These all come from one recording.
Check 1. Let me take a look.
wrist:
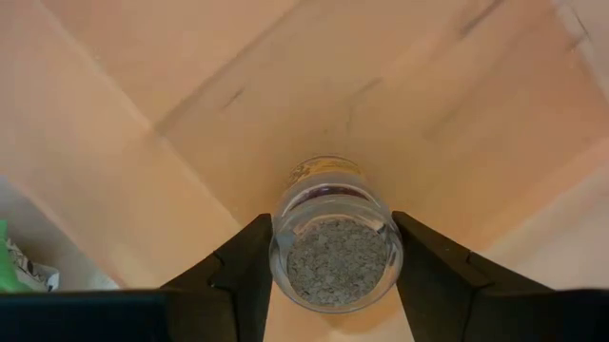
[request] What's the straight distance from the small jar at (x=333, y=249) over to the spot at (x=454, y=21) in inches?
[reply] 4.4
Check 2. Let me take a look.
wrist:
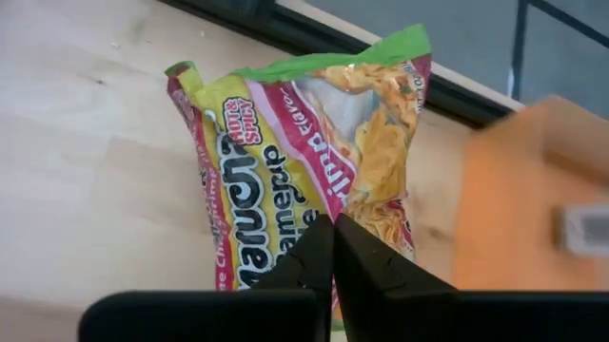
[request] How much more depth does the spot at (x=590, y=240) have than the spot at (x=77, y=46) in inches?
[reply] 2.8
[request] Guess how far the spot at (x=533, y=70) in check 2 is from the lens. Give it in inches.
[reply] 53.0
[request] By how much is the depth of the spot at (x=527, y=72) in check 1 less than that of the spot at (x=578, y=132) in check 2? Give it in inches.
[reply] 4.4
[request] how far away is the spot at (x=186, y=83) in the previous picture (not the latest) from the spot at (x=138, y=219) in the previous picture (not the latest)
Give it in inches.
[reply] 2.6
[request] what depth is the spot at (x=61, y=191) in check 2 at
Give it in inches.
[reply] 6.8
